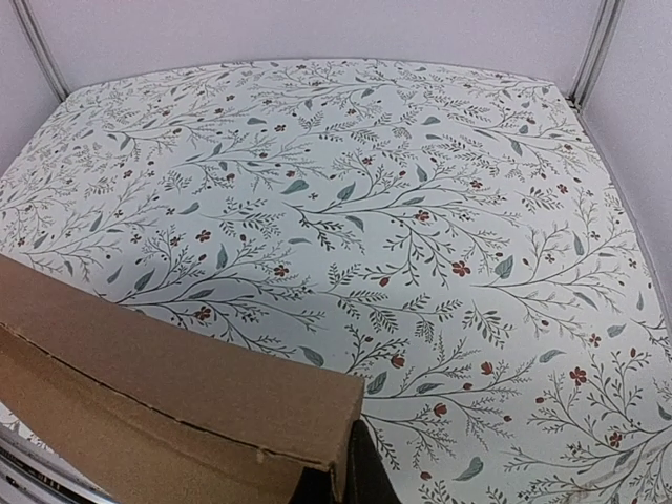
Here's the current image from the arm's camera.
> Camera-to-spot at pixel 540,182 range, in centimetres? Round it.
about 41 centimeters
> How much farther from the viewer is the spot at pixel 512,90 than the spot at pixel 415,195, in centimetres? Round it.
about 14 centimeters
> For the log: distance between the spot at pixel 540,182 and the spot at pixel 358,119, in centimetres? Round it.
about 27 centimeters
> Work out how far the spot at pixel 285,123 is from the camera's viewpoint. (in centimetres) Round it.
about 49 centimeters
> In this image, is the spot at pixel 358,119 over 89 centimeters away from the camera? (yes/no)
no
